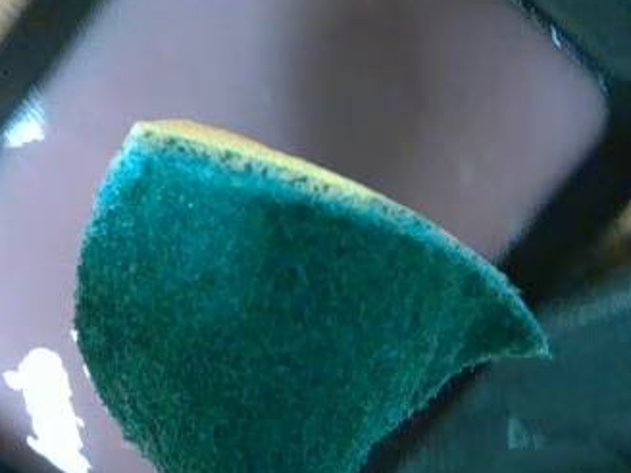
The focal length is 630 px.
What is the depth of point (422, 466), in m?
0.260
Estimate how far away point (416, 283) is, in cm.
6.9
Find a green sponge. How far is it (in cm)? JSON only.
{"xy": [289, 306], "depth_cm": 6.6}
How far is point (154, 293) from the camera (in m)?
0.067
